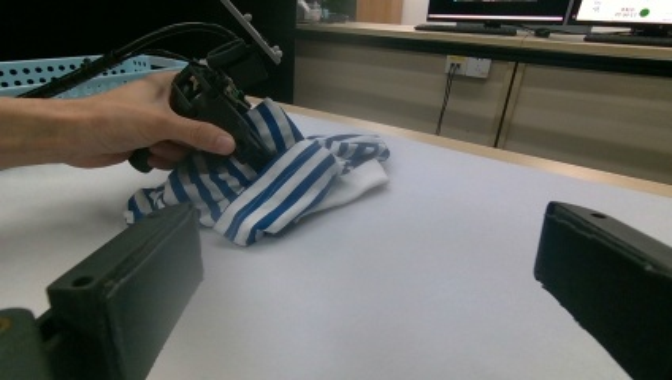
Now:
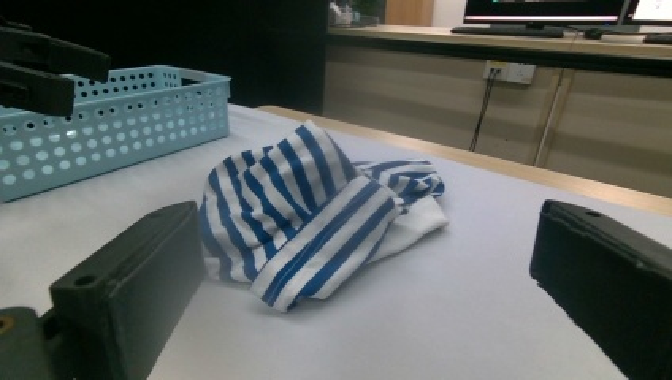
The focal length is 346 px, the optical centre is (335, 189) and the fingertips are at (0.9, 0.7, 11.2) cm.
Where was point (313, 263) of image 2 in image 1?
[266, 206]
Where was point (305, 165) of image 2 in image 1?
[263, 136]
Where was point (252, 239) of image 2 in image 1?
[218, 194]
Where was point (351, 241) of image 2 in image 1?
[298, 188]
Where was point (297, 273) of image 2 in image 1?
[252, 213]
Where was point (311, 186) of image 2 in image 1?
[267, 149]
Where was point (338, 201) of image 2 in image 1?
[286, 157]
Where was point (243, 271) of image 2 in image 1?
[210, 217]
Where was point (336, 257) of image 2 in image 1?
[286, 201]
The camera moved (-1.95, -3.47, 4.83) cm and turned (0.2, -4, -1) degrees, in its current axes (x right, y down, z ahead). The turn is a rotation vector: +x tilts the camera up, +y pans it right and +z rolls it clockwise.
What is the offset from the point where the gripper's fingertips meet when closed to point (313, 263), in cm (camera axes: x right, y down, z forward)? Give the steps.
In image 1: (266, 206)
Lens distortion: small
Without the rotation = (266, 206) rotated by (-0.2, 4, 1) degrees = (291, 206)
Disparity in y = 206 - 263 = -57 px
Pixels from centre = 206 - 189 = 17 px
Depth = (focal length * move down - pixels from centre * move ahead) / disparity = (346 * (-3.47) - 17 * 4.83) / (-57) = (-1200.62 - 82.11) / (-57) = -1282.73 / (-57) = 22.5 cm
Right of the camera = (x - centre x) * depth / focal length = (313 - 335) * 22.5 / 346 = -1.4 cm
Down from the camera = (y - centre y) * depth / focal length = (263 - 189) * 22.5 / 346 = 4.8 cm
From the fingertips = (right, down, depth) - fingertips = (-1.4, 4.8, 22.5) - (0.9, 0.7, 11.2) = (-2.3, 4.1, 11.3) cm
Between the fingers? no
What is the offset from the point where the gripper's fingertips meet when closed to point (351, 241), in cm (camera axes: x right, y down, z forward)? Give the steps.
In image 1: (298, 188)
Lens distortion: small
Without the rotation = (298, 188) rotated by (-0.2, 4, 1) degrees = (322, 189)
Disparity in y = 189 - 241 = -52 px
Pixels from centre = 189 - 189 = 0 px
Depth = (focal length * move down - pixels from centre * move ahead) / disparity = (346 * (-3.47) - 0 * 4.83) / (-52) = (-1200.62 - 0) / (-52) = -1200.62 / (-52) = 23.1 cm
Right of the camera = (x - centre x) * depth / focal length = (351 - 335) * 23.1 / 346 = 1.1 cm
Down from the camera = (y - centre y) * depth / focal length = (241 - 189) * 23.1 / 346 = 3.5 cm
From the fingertips = (right, down, depth) - fingertips = (1.1, 3.5, 23.1) - (0.9, 0.7, 11.2) = (0.2, 2.8, 11.9) cm
Between the fingers? no
